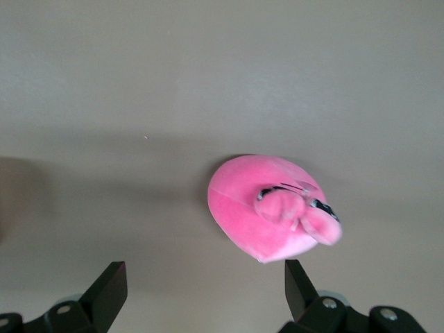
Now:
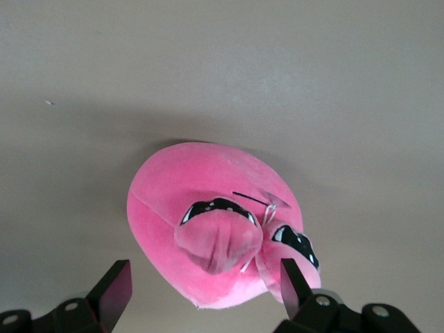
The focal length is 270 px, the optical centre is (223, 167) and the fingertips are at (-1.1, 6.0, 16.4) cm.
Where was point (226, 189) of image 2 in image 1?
[277, 182]
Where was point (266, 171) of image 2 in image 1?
[298, 169]
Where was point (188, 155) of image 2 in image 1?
[248, 163]
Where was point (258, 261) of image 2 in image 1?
[303, 219]
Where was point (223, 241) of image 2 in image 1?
[285, 204]
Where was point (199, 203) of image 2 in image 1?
[264, 189]
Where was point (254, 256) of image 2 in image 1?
[300, 218]
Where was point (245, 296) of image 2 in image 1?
[295, 247]
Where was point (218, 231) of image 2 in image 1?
[282, 200]
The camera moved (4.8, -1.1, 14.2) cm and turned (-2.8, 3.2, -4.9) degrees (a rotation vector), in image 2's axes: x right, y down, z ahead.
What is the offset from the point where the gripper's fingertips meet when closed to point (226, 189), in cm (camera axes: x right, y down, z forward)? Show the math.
Match in image 1: (277, 182)
Lens distortion: small
Corrected for the turn = (277, 182) rotated by (2.8, -3.2, 4.9) degrees = (261, 173)
Disparity in x = 261 − 226 = 35 px
Pixels from centre = 261 − 223 = 38 px
Depth = (focal length × move right − pixels from centre × move ahead) / disparity = (270 × 4.8 − 38 × 14.2) / 35 = (1296 − 539.6) / 35 = 756.4 / 35 = 21.6 cm
Right of the camera = (x − centre x) × depth / focal length = (226 − 223) × 21.6 / 270 = 0.2 cm
Down from the camera = (y − centre y) × depth / focal length = (189 − 167) × 21.6 / 270 = 1.8 cm
From the fingertips = (right, down, depth) − fingertips = (0.2, 1.8, 21.6) − (-1.1, 6.0, 16.4) = (1.3, -4.2, 5.2) cm
Between the fingers? no
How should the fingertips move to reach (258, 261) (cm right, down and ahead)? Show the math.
Match in image 1: (303, 219)
Lens distortion: small
Corrected for the turn = (303, 219) rotated by (2.8, -3.2, 4.9) degrees = (282, 211)
Disparity in y = 211 − 261 = -50 px
Pixels from centre = 211 − 167 = 44 px
Depth = (focal length × move down − pixels from centre × move ahead) / disparity = (270 × (-1.1) − 44 × 14.2) / (-50) = (-297 − 624.8) / (-50) = -921.8 / (-50) = 18.4 cm
Right of the camera = (x − centre x) × depth / focal length = (258 − 223) × 18.4 / 270 = 2.4 cm
Down from the camera = (y − centre y) × depth / focal length = (261 − 167) × 18.4 / 270 = 6.4 cm
From the fingertips = (right, down, depth) − fingertips = (2.4, 6.4, 18.4) − (-1.1, 6.0, 16.4) = (3.5, 0.4, 2.0) cm
Between the fingers? no
